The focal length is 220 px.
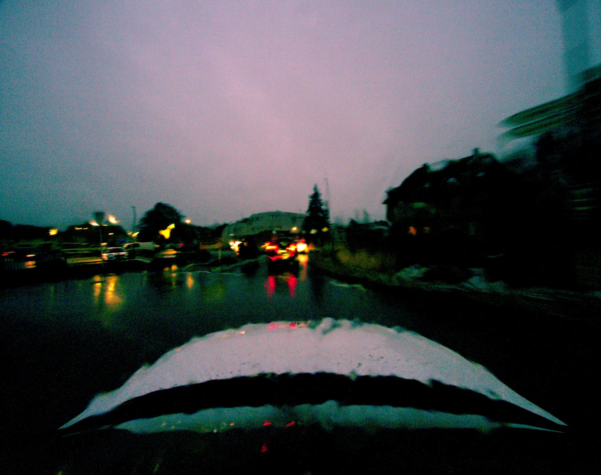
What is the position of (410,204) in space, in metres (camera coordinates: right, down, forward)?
(4.05, -1.21, 8.60)

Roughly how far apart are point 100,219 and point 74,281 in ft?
13.6

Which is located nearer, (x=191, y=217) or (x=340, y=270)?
(x=340, y=270)

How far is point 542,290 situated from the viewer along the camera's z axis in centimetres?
510

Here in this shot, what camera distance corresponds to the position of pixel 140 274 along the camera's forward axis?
38.2 feet

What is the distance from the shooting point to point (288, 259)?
43.5 ft

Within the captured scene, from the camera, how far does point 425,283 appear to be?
6.38 m

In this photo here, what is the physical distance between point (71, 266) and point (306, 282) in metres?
15.4

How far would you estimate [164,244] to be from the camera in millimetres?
56791

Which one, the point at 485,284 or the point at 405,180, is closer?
the point at 485,284

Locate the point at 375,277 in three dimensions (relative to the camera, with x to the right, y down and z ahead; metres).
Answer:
(2.39, 1.40, 7.65)

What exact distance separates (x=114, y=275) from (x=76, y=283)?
1.88 metres

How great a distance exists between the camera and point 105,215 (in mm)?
15075

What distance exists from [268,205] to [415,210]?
3434 centimetres

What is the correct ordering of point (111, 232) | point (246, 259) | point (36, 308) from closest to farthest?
1. point (36, 308)
2. point (246, 259)
3. point (111, 232)

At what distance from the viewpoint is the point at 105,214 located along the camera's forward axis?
15.0 meters

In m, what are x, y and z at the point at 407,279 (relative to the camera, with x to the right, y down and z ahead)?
(3.20, 1.33, 6.97)

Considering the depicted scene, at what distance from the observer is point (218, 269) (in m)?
12.4

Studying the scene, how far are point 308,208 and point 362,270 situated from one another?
153 ft

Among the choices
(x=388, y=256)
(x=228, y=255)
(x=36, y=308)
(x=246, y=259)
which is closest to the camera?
(x=36, y=308)

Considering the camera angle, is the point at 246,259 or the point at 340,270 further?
the point at 246,259

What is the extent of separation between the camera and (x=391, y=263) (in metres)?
9.11

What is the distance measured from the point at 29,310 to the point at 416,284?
988 centimetres
